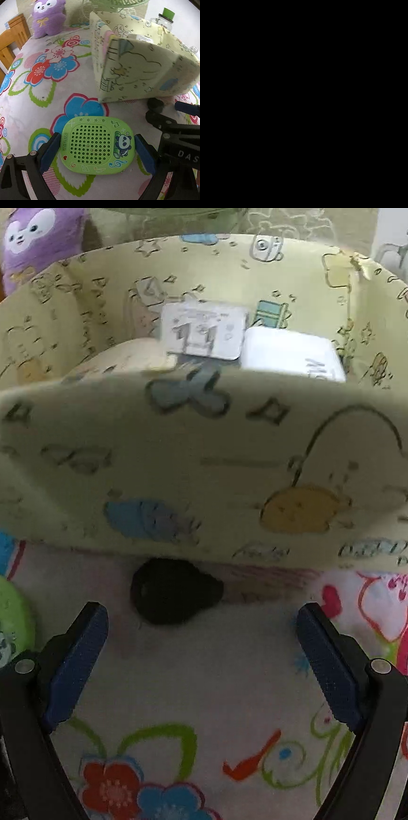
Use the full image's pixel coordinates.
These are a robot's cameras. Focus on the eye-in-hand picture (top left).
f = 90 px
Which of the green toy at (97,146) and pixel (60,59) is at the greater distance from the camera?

Pixel (60,59)

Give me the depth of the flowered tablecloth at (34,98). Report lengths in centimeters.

Approx. 13.2 cm

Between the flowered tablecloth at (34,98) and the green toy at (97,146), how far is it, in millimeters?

Approx. 126 mm

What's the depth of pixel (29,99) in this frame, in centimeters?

Approx. 13.0 cm

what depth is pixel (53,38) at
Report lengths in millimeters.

Approx. 213 mm

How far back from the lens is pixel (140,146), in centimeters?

Approx. 8.5 cm

